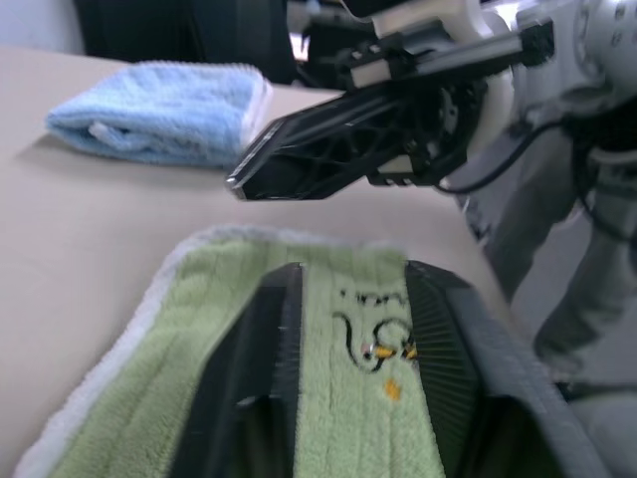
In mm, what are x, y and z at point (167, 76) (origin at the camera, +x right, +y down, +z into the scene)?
(-137, -149, 351)

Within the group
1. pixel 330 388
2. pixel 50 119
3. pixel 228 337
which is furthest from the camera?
pixel 50 119

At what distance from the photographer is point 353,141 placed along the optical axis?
14.0 centimetres

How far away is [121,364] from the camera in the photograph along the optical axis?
16.6 centimetres

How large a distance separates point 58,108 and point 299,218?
215 millimetres

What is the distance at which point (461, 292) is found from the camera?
7.6 centimetres

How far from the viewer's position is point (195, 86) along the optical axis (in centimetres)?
33.5

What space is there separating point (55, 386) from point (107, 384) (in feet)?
0.068

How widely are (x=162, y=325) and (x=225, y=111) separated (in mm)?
187

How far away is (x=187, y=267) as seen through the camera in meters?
0.220

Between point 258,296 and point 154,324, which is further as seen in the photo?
point 154,324

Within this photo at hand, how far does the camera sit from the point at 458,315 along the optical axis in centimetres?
6.9

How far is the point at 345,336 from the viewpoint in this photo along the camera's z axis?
0.198m

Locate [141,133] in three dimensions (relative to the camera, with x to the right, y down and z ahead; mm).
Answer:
(-142, -86, 313)

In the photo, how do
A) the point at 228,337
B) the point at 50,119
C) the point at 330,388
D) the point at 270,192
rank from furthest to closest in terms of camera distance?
the point at 50,119
the point at 330,388
the point at 270,192
the point at 228,337

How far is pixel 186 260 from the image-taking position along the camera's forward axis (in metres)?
0.225

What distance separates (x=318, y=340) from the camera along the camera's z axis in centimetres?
19.3

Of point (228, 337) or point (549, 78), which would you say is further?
point (549, 78)

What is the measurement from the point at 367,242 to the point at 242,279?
9.1 cm

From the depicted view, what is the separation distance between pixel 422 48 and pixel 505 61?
3.0 cm

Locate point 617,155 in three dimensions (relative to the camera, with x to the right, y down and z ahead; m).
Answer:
(0.168, -0.048, 0.219)

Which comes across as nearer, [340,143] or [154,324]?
[340,143]

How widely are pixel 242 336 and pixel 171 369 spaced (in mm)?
119
